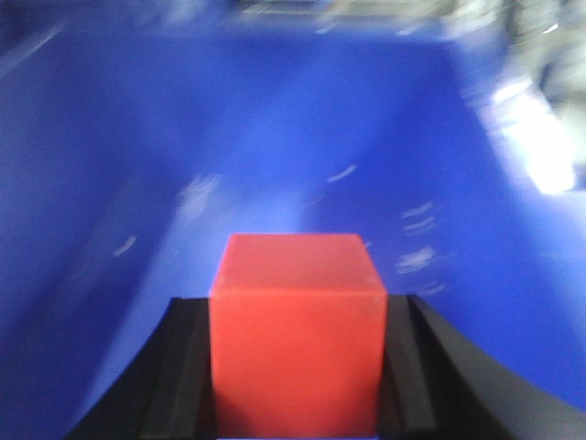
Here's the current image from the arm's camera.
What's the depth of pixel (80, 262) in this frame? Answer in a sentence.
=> The camera is 39.9cm from pixel (80, 262).
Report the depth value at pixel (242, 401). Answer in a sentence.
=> The camera is 8.1cm from pixel (242, 401).
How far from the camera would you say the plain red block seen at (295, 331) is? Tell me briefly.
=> Somewhere near 8.6cm.
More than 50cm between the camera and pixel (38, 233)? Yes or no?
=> No
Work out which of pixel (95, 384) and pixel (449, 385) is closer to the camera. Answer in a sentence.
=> The closer one is pixel (449, 385).
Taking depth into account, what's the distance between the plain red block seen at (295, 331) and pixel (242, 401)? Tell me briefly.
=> Looks like 1.5cm.
